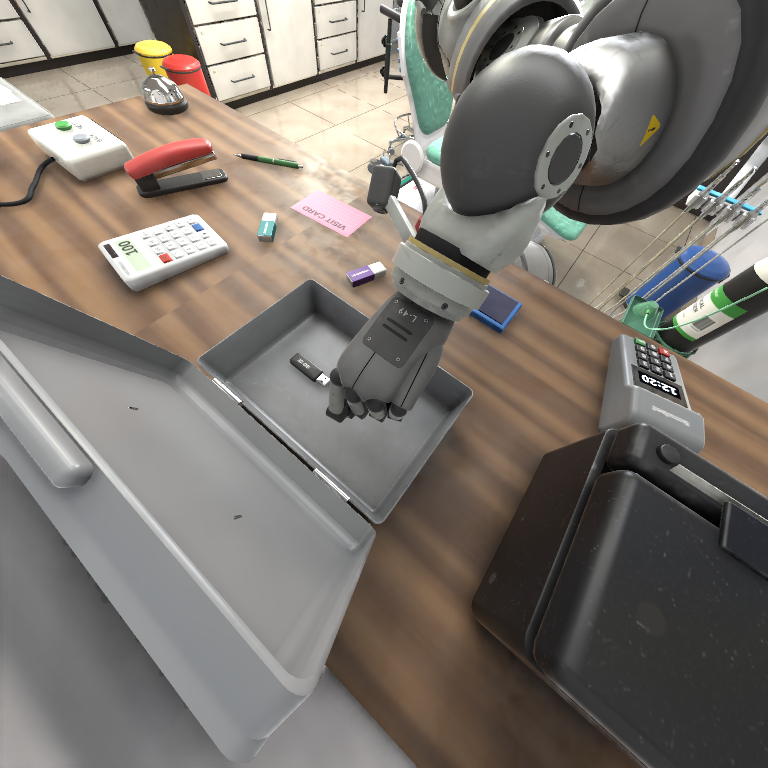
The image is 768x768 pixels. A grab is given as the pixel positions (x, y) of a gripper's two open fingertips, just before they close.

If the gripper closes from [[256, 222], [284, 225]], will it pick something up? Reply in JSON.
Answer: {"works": true}

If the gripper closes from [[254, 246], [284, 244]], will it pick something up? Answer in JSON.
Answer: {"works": false, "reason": "misses"}

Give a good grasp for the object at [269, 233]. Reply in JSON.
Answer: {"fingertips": [[255, 228], [282, 230]]}

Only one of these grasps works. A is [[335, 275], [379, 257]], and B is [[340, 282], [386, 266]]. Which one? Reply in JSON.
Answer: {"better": "B", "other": "misses"}

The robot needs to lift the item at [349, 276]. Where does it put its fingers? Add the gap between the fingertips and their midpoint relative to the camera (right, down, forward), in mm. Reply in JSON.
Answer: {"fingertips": [[348, 267], [380, 286]], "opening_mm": 63, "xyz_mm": [-31, -169, 433]}

